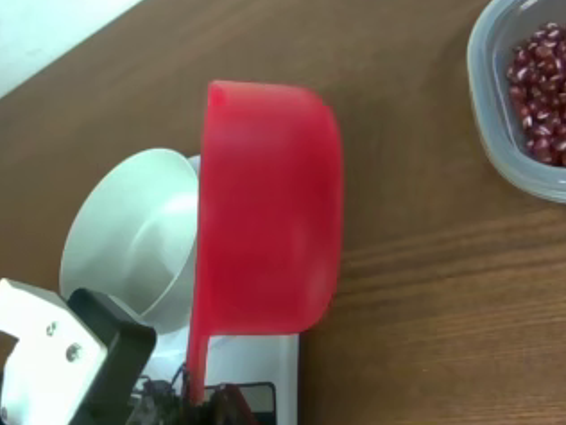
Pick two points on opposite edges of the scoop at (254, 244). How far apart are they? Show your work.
Actual size: about 2.4 cm
Endpoints: (198, 241), (340, 251)
Size in pixels = sqrt((340 - 198)^2 + (251 - 241)^2) = 142 px
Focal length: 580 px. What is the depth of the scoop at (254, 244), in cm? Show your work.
Distance = focal length * actual size / size in pixels = 580 * 2.4 / 142 = 9.8 cm
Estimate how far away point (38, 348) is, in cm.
25.6
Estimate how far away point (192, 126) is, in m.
0.51
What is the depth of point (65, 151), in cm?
64.0
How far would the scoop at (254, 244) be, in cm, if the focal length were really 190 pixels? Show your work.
Distance = focal length * actual size / size in pixels = 190 * 2.4 / 142 = 3.2 cm
